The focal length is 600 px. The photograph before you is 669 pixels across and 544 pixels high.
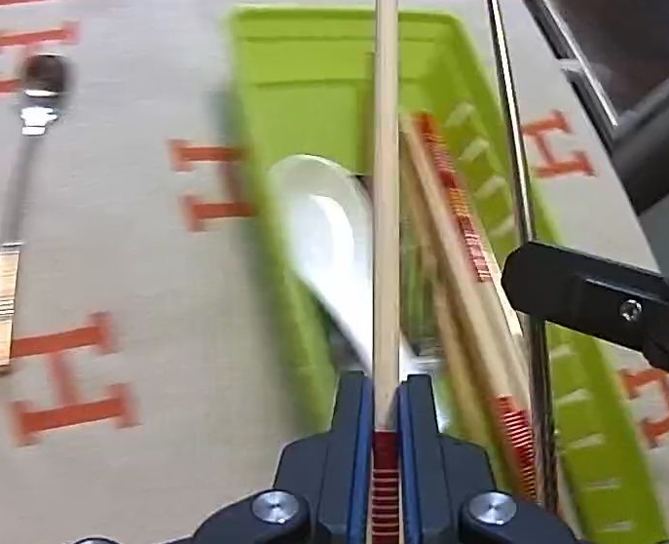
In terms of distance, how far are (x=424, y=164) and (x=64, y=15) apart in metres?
0.188

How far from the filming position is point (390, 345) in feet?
0.406

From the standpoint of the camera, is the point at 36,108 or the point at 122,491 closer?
the point at 122,491

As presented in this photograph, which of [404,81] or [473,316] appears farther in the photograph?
[404,81]

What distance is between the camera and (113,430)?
19.4cm

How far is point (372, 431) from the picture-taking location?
10.7 cm

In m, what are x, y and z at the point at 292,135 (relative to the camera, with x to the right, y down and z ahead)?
(-0.019, -0.060, 0.258)

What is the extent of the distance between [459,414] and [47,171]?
0.191m

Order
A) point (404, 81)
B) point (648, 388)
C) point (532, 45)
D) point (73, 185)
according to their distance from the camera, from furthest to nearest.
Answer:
point (532, 45) > point (404, 81) > point (648, 388) > point (73, 185)

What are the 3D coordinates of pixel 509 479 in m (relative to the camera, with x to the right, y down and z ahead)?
(0.068, 0.083, 0.221)

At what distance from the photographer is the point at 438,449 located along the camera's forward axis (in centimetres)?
9.6

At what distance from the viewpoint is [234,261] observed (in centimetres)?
23.0

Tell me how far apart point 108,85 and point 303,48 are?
0.292 ft

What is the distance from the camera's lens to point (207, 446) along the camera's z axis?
7.92 inches

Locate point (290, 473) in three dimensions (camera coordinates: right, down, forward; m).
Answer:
(-0.007, 0.032, 0.091)

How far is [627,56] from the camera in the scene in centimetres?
61.2

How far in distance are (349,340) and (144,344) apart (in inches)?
2.90

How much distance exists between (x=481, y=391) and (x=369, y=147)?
4.67 inches

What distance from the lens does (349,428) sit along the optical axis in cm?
10.3

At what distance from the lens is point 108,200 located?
0.735 feet

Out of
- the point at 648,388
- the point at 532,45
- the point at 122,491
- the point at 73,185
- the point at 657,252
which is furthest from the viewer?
the point at 657,252

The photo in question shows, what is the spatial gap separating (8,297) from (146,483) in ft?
0.274
